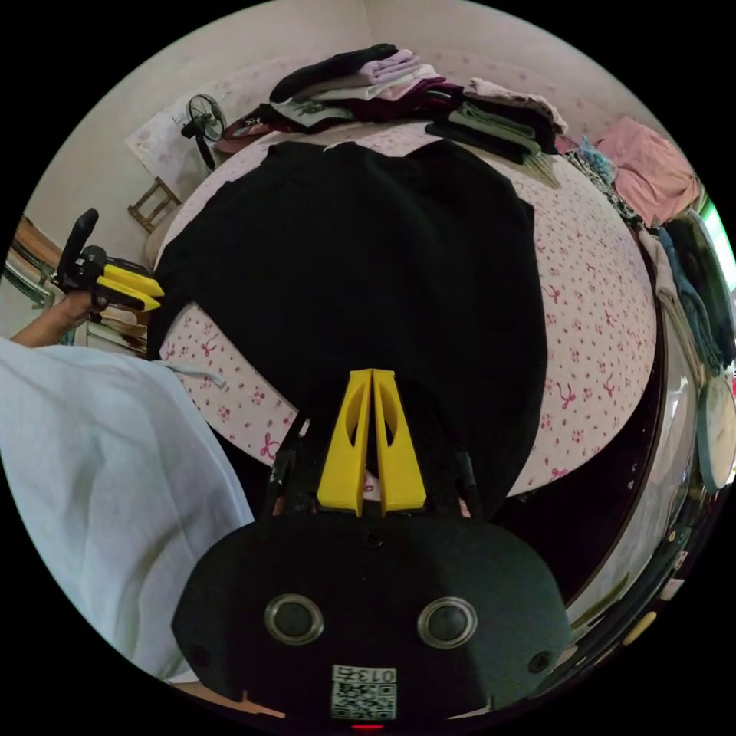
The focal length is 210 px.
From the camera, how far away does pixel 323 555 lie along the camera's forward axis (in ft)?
0.131

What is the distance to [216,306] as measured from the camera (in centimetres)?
22.9

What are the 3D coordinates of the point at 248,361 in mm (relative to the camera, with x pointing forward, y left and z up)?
(207, 129, 12)

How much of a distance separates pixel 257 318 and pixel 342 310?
9.8cm

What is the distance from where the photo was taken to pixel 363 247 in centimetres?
21.4

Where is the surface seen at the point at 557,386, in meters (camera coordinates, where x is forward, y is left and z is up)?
(0.171, -0.195, -0.013)

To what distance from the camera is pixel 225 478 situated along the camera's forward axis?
170 mm

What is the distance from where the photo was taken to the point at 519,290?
0.188m

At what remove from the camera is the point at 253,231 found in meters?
0.246

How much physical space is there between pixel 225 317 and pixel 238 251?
10.7 centimetres

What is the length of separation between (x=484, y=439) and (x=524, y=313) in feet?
0.447

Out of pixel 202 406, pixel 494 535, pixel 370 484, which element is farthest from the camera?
pixel 202 406

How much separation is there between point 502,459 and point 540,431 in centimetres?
5.2

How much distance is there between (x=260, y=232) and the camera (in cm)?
24.3

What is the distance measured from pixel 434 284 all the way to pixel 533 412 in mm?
158

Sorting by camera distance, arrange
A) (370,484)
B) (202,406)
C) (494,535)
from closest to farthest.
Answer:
(494,535), (370,484), (202,406)

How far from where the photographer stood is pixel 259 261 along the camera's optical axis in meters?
0.232

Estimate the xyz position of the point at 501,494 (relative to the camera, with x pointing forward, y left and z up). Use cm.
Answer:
(15.4, -11.9, -11.0)

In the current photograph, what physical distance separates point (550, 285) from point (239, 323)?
37.9cm

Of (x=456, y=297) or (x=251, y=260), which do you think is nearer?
(x=456, y=297)

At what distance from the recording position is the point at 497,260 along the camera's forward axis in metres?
0.197

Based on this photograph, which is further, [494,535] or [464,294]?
[464,294]

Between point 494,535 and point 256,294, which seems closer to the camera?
point 494,535
